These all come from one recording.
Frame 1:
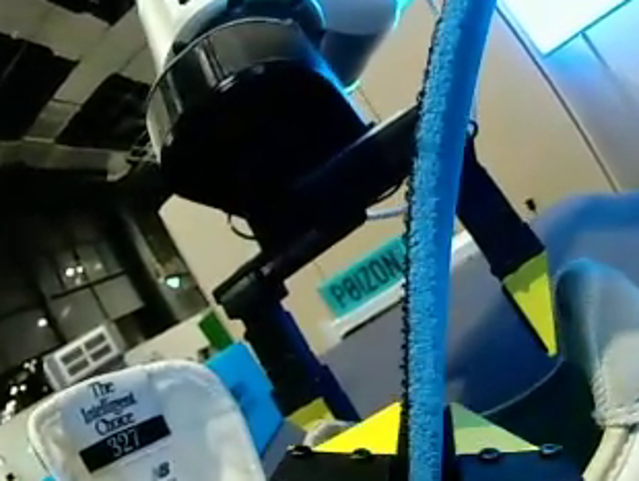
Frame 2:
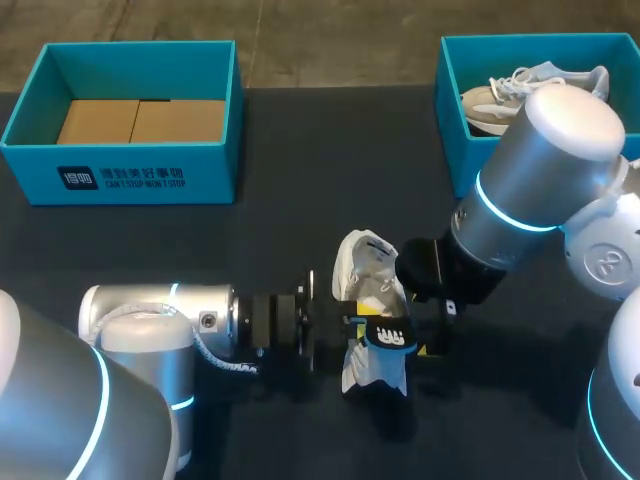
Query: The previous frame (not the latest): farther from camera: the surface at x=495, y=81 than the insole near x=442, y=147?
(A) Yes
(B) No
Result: A
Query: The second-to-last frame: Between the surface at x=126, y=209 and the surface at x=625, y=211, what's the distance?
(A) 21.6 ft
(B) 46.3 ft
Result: A
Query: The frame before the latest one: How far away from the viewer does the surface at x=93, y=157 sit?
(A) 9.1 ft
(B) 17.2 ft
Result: B
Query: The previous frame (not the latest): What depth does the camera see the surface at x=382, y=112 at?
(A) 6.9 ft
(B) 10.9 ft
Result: A
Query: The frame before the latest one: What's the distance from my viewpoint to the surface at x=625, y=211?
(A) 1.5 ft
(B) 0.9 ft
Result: A
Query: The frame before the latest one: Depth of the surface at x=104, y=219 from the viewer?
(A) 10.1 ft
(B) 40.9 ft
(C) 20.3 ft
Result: C
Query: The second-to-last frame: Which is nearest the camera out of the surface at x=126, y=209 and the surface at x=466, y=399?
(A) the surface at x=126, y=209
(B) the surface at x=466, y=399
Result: B
